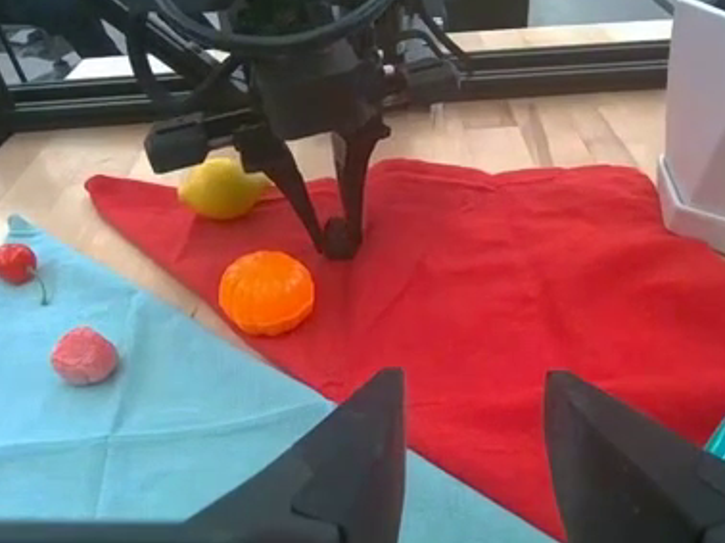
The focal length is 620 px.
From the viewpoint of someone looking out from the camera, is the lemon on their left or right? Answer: Left
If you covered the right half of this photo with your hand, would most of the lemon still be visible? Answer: Yes
